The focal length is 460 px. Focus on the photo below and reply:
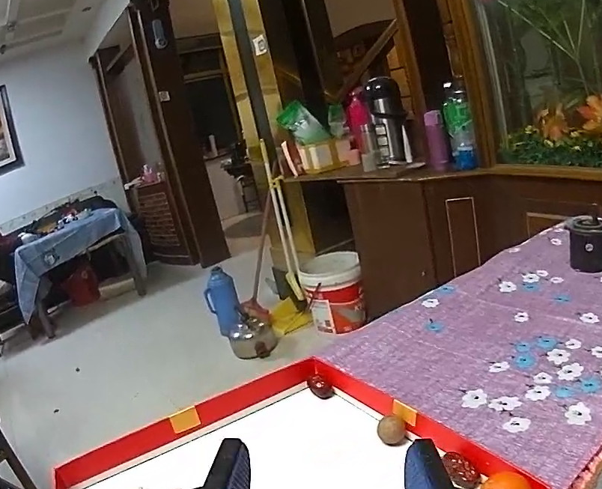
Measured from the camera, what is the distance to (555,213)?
1382 mm

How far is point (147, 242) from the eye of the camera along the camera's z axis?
14.800ft

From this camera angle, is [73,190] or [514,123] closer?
[514,123]

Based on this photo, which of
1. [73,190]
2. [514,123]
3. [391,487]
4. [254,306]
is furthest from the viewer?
[73,190]

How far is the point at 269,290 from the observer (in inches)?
114.21

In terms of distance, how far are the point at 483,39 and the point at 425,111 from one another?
1.212 feet

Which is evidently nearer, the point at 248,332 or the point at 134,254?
the point at 248,332

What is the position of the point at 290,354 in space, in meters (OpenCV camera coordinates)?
(-0.052, 0.512, 2.108)

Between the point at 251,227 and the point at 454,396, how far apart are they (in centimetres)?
454.1

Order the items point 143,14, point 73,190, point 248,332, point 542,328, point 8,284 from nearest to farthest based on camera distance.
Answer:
point 542,328
point 248,332
point 8,284
point 143,14
point 73,190

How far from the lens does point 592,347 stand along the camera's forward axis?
38.0 cm

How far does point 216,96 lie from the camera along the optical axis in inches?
215.16

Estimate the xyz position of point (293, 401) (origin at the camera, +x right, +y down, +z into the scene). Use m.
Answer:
(-0.007, 0.143, 0.406)

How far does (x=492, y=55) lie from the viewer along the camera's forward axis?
57.65 inches

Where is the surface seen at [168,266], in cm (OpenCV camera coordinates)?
(-127.5, 18.0, 431.8)

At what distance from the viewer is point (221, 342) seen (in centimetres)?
242.1

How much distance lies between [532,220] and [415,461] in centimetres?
158.1

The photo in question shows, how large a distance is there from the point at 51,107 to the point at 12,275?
2342 millimetres

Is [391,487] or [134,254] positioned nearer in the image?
[391,487]

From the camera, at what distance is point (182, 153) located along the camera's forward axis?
388.7 cm

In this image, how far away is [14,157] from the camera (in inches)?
172.01

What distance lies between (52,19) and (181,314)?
361.1cm

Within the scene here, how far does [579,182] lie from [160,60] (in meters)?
3.472
